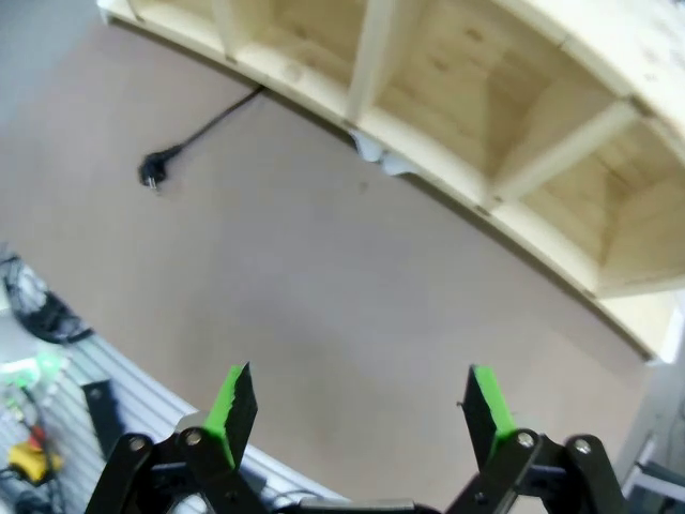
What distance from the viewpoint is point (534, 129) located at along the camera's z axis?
0.380 metres

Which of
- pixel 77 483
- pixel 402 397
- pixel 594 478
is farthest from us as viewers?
pixel 77 483

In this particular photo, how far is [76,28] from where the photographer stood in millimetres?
494

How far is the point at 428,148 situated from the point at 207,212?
0.945ft

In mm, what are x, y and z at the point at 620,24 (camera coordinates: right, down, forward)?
(194, -169, 180)

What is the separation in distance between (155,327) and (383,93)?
40.7 cm

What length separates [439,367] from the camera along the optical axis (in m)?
0.474

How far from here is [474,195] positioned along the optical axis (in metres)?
0.439

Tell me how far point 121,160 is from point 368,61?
36.9 centimetres

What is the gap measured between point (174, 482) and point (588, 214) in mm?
545

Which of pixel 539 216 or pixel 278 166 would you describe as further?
pixel 278 166

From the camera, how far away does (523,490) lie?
0.272ft

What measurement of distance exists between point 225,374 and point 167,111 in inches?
14.68

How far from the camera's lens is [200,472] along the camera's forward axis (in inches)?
3.07

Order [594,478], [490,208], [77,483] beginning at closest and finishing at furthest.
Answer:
[594,478] → [490,208] → [77,483]

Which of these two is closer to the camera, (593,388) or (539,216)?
(539,216)

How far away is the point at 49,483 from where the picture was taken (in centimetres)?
50.3

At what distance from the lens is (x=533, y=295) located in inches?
19.78

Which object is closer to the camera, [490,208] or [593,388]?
[490,208]

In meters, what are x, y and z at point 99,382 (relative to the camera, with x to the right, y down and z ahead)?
(-0.423, 0.202, 0.555)

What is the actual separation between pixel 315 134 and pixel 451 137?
7.15 inches

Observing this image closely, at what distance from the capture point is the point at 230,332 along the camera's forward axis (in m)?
0.453

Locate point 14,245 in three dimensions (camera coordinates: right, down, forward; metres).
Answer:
(-0.496, -0.030, 0.431)
